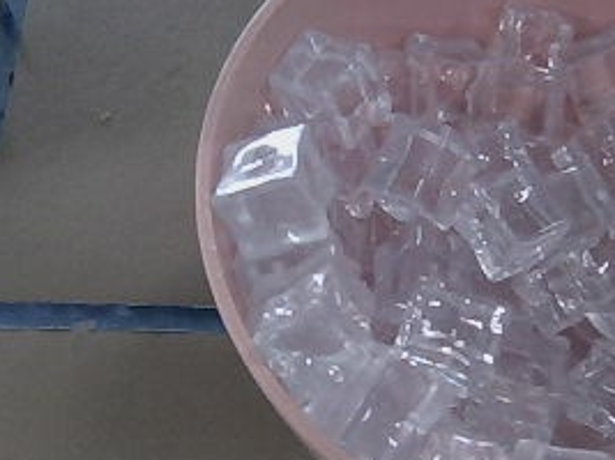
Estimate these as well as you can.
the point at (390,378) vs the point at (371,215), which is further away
The point at (371,215).
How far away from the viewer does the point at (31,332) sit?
0.346 m.
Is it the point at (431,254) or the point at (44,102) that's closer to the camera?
The point at (431,254).
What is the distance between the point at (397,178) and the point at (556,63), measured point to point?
0.064 m.
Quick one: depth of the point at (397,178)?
0.298 m.
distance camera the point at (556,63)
0.320 m.
